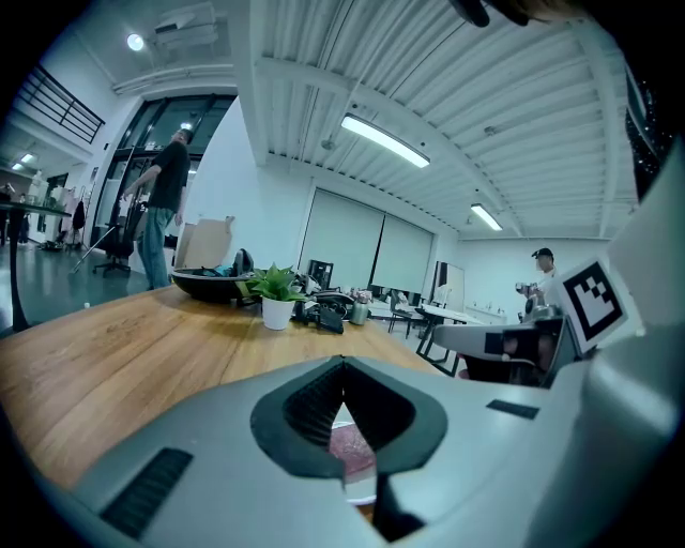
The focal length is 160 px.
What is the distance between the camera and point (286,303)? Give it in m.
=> 0.45
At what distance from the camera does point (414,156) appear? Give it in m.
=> 1.61
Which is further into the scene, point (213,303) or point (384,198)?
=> point (384,198)
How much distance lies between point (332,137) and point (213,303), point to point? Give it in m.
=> 2.23
